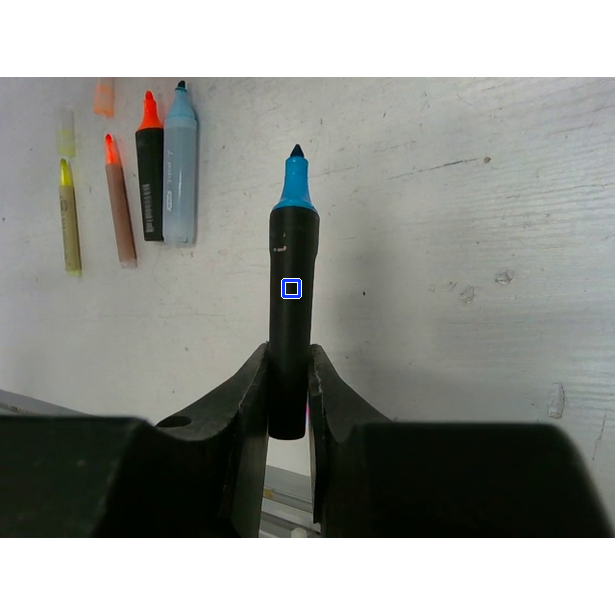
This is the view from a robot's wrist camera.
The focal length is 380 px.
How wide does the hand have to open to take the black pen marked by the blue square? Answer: It measures about 1.4 cm.
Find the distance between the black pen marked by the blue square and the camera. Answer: Roughly 11.8 cm.
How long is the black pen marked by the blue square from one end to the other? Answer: Best guess, 10.1 cm.
